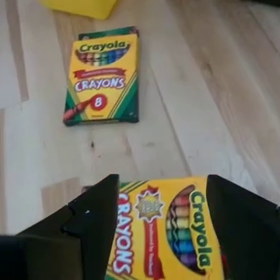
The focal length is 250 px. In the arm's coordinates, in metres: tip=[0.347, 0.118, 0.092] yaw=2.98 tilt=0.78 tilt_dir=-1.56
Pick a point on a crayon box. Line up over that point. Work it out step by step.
Crayon box: at (164, 232)
Where the gripper would land: (172, 209)
Gap right in the image ≈ -0.006 m
Gap up in the image ≈ -0.016 m
Image right, in the arm's axes = (cos(yaw), sin(yaw)) = (cos(2.98), sin(2.98)) = (-0.987, 0.161)
Image up, in the arm's axes = (-sin(yaw), cos(yaw)) = (-0.161, -0.987)
Move = gap right × image right + gap up × image up = -0.006 × (-0.987, 0.161) + (-0.016) × (-0.161, -0.987) = (0.008, 0.015) m
Target = tip + move = (0.347, 0.118) + (0.008, 0.015) = (0.355, 0.133) m
Length of the move = √(0.008² + 0.015²) = 0.017 m
Already lined up (within 0.02 m)? 0.017 < 0.02, so yes
